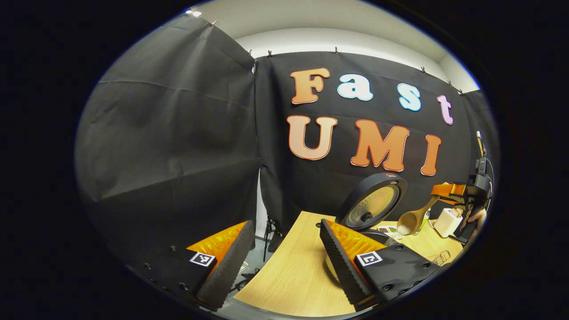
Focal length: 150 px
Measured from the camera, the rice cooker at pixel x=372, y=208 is 0.371 metres away.
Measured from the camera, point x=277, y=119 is 1.004 metres away.
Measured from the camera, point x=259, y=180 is 1.077 metres away.
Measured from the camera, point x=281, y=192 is 1.125 metres away.
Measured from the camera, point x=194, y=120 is 0.494 metres away.
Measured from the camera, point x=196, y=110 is 0.496 metres away.
